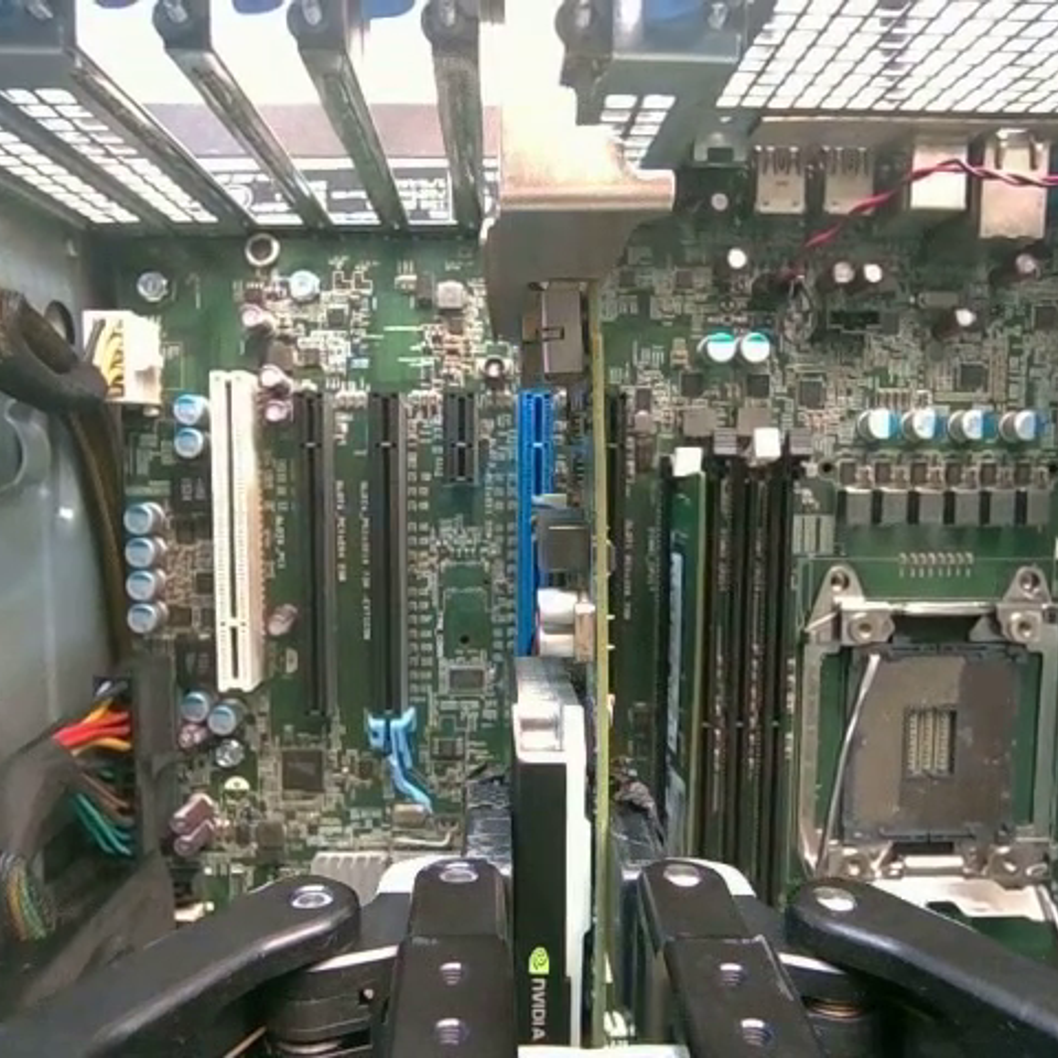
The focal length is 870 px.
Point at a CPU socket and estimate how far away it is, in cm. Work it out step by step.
Position in the image: (933, 750)
Opposite edges: (929, 600), (929, 878)
Size in pixels = 878 − 600 = 278 px
True size ≈ 8.2 cm
Distance from the camera = focal length × true size / size in pixels = 870 × 8.2 / 278 = 25.7 cm
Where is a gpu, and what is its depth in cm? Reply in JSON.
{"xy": [556, 816], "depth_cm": 12.5}
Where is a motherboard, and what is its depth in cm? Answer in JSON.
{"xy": [404, 642], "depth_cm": 24.7}
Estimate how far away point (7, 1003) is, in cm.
16.0
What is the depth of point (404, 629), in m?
0.247
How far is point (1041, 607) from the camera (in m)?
0.247
